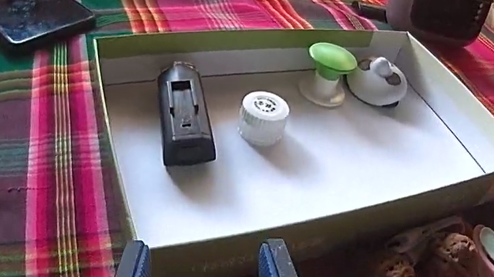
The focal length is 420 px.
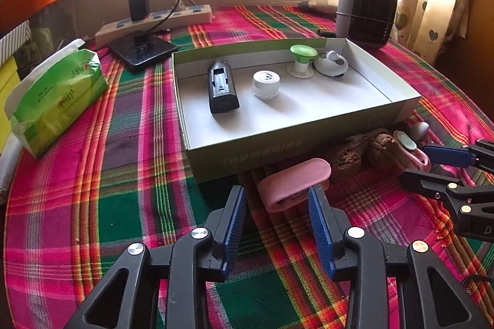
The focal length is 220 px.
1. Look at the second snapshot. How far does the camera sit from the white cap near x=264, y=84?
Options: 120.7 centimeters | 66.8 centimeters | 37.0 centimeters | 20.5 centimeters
20.5 centimeters
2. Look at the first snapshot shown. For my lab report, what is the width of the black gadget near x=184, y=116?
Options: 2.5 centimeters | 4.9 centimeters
2.5 centimeters
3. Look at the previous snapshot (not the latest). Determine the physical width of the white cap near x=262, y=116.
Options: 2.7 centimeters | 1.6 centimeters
2.7 centimeters
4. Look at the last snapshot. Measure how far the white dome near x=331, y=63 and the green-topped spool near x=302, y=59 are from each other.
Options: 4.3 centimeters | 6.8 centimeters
4.3 centimeters
